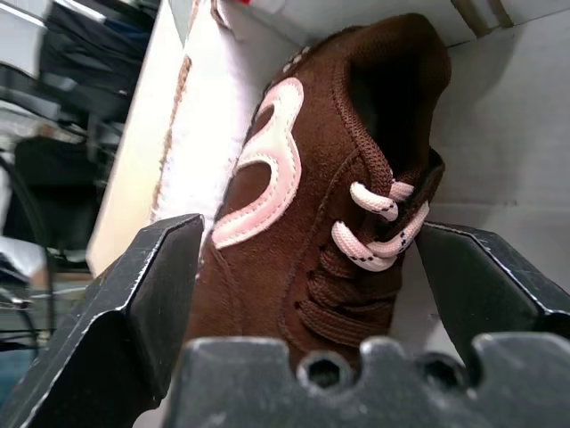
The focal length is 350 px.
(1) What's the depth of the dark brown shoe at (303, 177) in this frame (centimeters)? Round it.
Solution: 10
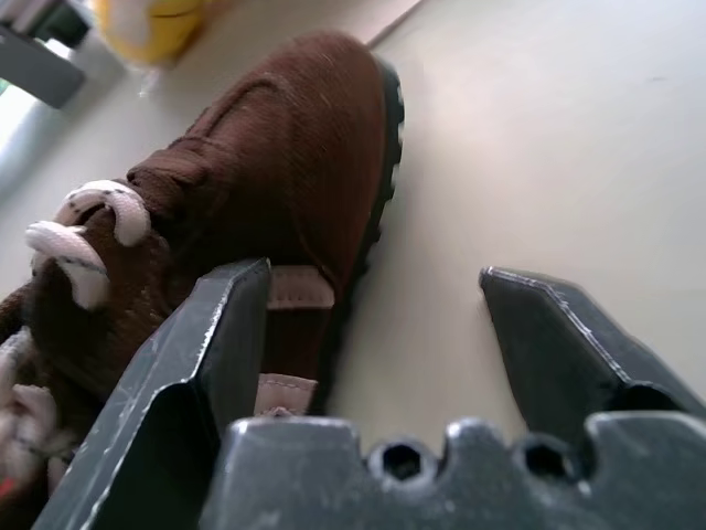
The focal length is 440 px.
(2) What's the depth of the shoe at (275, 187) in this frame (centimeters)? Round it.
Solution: 10
